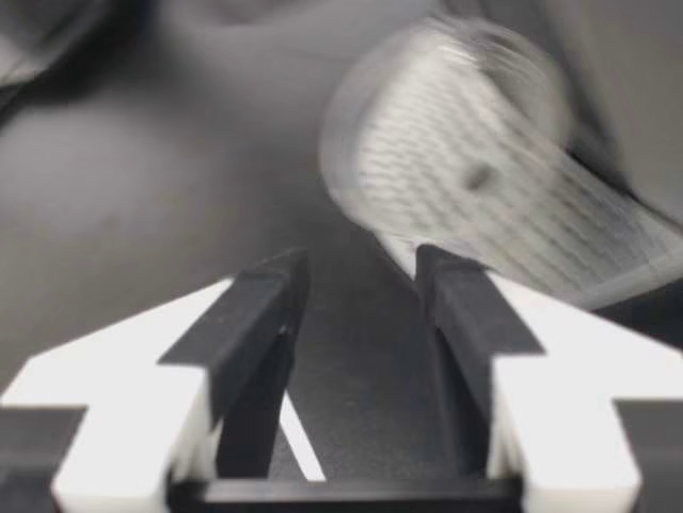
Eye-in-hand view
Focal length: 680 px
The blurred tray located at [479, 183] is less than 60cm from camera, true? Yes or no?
yes
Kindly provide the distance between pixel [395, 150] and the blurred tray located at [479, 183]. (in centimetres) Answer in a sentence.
The straight-line distance between pixel [395, 150] and the blurred tray located at [479, 183] is 5.2cm.
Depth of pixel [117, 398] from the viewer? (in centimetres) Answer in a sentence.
From the viewpoint of this photo, pixel [117, 398] is 6.5cm away.
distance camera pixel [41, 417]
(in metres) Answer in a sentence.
Pixel [41, 417] sits 0.062m from the camera.
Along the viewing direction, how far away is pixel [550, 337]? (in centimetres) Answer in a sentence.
The depth of pixel [550, 337] is 7.4cm.
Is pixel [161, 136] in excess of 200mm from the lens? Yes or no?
yes
